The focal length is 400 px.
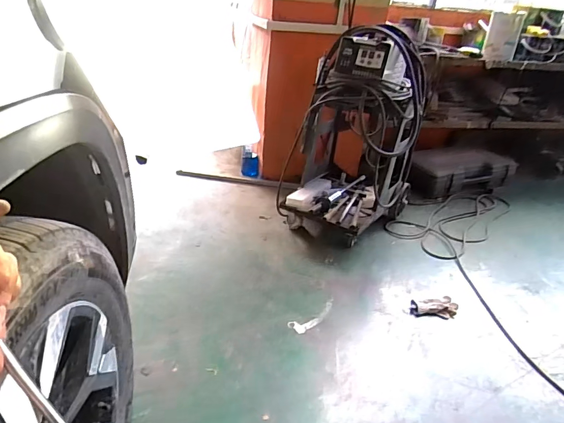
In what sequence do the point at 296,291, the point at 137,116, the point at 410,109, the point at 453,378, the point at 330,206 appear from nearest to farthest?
the point at 453,378 < the point at 296,291 < the point at 410,109 < the point at 330,206 < the point at 137,116

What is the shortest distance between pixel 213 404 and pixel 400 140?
1.292m

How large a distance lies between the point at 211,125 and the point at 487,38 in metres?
1.735

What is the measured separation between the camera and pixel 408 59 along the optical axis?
162.8 centimetres

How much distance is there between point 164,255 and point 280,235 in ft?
1.692

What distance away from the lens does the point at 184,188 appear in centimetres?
220.9

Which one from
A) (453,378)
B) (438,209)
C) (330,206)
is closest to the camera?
(453,378)

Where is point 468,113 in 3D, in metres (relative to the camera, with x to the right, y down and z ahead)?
(1.191, -0.630, 2.623)

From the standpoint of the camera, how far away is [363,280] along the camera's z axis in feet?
5.399

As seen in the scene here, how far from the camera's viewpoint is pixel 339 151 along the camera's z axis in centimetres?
230.8

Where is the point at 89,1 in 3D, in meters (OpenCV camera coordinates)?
(-1.086, -1.184, 2.258)

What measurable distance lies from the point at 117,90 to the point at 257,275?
66.58 inches

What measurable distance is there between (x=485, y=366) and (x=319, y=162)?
3.996ft

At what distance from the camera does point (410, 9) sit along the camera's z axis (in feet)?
7.996

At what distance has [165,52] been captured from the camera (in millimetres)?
2571

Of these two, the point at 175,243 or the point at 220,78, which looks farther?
the point at 220,78

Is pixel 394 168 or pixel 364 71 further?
pixel 394 168

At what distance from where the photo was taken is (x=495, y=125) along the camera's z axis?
8.488ft

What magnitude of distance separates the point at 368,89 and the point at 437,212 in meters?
0.938

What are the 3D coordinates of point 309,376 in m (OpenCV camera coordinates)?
(0.082, 0.490, 1.200)

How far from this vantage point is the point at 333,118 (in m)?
2.100

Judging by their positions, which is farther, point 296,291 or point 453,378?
point 296,291

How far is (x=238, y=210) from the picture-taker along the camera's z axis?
2.012m
